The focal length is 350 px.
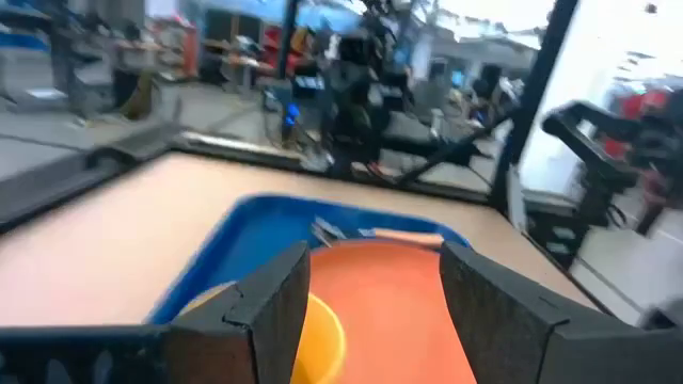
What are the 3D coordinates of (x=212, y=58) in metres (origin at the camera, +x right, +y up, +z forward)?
(-1.951, 2.046, 5.099)

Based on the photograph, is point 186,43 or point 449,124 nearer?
point 449,124

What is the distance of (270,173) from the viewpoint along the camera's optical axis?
777mm

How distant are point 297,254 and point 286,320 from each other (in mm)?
20

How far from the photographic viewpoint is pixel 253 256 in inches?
17.98

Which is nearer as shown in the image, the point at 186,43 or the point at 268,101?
the point at 268,101

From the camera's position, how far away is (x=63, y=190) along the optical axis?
0.49 m

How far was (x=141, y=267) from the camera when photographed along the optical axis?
39.7 cm

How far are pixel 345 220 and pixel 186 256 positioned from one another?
0.26 meters

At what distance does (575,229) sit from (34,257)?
1.06 m

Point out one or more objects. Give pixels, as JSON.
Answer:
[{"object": "cup", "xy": [319, 336]}]

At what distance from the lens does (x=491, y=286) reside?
0.07 m

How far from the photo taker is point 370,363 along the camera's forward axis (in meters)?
0.33

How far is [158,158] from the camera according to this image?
2.416ft

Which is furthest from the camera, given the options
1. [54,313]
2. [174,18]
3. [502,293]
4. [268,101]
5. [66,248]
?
[174,18]

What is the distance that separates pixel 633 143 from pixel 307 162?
709mm

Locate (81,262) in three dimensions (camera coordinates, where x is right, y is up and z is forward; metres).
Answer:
(-0.295, -0.075, 0.385)

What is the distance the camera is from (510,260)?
0.58 meters
